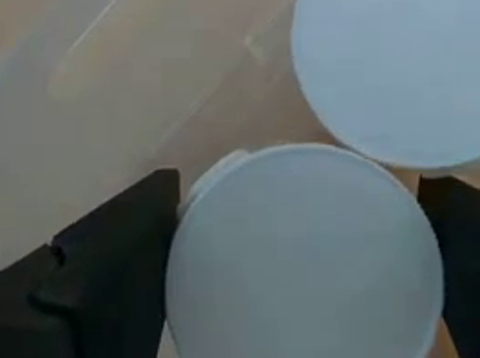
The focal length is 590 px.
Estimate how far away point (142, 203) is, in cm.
8.8
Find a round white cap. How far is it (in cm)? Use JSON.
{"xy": [307, 257], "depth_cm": 9.1}
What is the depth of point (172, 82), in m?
0.187
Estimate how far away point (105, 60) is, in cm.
19.0
